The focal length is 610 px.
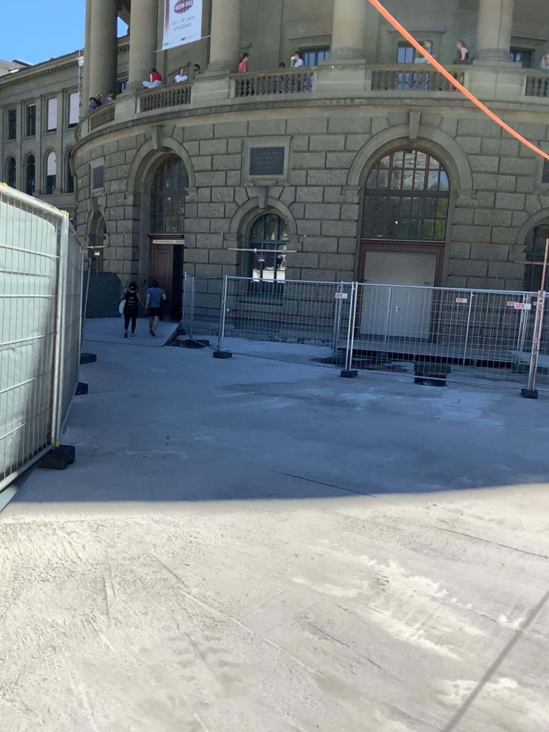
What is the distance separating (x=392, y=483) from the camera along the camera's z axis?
16.1 ft

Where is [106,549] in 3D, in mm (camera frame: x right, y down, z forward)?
(-939, 1023, 3355)

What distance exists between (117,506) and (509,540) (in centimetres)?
258

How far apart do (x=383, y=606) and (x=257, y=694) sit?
934 millimetres

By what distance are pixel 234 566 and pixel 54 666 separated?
45.4 inches

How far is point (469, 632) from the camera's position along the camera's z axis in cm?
280

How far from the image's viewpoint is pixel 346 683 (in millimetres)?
2365

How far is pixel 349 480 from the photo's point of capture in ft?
16.1

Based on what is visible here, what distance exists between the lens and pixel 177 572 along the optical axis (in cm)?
315

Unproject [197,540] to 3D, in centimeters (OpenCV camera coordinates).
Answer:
(-46, 104, 358)

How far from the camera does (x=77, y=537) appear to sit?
3.47m

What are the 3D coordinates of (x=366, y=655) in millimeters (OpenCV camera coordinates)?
(381, 1227, 2561)

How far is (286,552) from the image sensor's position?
11.5 feet

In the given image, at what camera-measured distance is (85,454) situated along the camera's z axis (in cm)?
481

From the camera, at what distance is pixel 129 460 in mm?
4812

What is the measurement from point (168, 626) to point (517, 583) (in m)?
1.93
